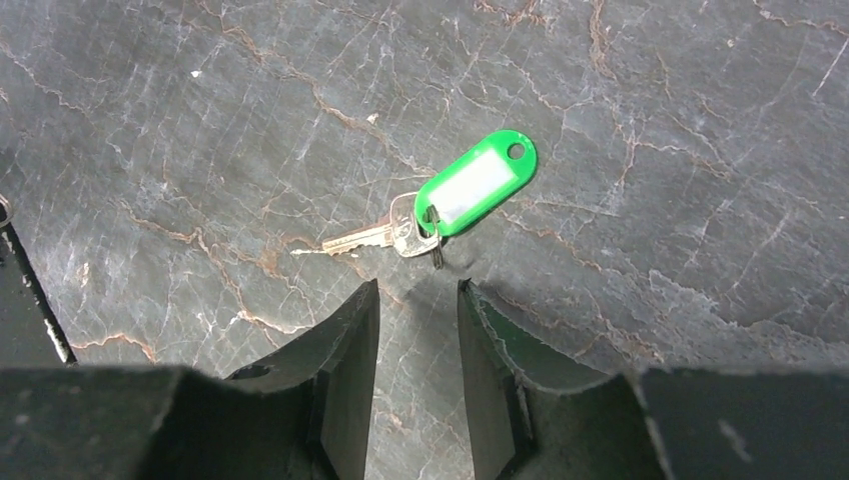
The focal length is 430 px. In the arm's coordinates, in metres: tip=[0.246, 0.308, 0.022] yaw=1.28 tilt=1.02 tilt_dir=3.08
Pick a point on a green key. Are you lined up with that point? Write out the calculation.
Green key: pixel (494, 170)
Going straight down, the gripper lands at: (431, 289)
Error right in the image: about 0.025 m
Error up in the image: about 0.042 m
Image right, in the arm's axes = (cos(yaw), sin(yaw)) = (cos(1.28), sin(1.28)) = (0.287, 0.958)
Image up, in the arm's axes = (-sin(yaw), cos(yaw)) = (-0.958, 0.287)
Move = error right * image right + error up * image up = 0.025 * (0.287, 0.958) + 0.042 * (-0.958, 0.287) = (-0.033, 0.036) m
Target = tip + move = (0.246, 0.308) + (-0.033, 0.036) = (0.213, 0.344) m
Distance to move = sqrt((-0.033)^2 + 0.036^2) = 0.049 m
Lined up (within 0.02 m)? 0.049 >= 0.02, so no
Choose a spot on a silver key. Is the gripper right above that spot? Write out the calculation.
Silver key: pixel (393, 232)
Going straight down, the gripper lands at: (431, 289)
Error right in the image: about -0.015 m
Error up in the image: about 0.023 m
Image right, in the arm's axes = (cos(yaw), sin(yaw)) = (cos(1.28), sin(1.28)) = (0.287, 0.958)
Image up, in the arm's axes = (-sin(yaw), cos(yaw)) = (-0.958, 0.287)
Move = error right * image right + error up * image up = -0.015 * (0.287, 0.958) + 0.023 * (-0.958, 0.287) = (-0.026, -0.008) m
Target = tip + move = (0.246, 0.308) + (-0.026, -0.008) = (0.220, 0.300) m
Distance to move = sqrt((-0.026)^2 + (-0.008)^2) = 0.027 m
Lined up (within 0.02 m)? 0.027 >= 0.02, so no
